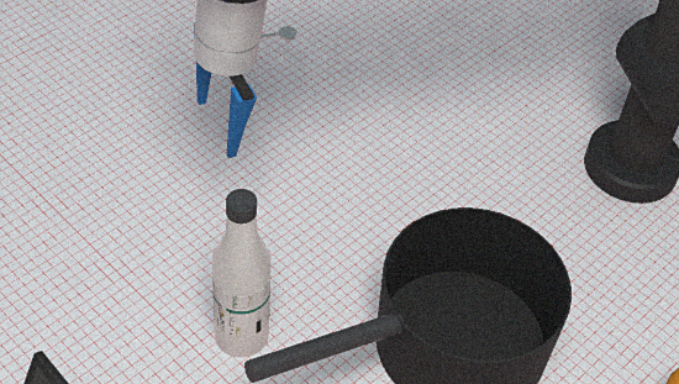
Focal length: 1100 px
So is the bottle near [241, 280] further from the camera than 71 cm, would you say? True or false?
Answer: true
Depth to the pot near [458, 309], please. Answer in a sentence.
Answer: As far as I can tell, the pot near [458, 309] is 126.3 cm from the camera.
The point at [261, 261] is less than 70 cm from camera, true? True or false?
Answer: false
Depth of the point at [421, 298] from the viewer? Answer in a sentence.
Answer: The camera is separated from the point at [421, 298] by 127.0 cm.
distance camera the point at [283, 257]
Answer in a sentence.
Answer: The point at [283, 257] appears at a camera distance of 130.1 cm.
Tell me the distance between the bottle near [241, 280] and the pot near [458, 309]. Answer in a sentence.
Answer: The distance of the bottle near [241, 280] from the pot near [458, 309] is about 28.8 cm.
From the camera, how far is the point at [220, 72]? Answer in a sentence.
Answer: The point at [220, 72] sits 108.4 cm from the camera.
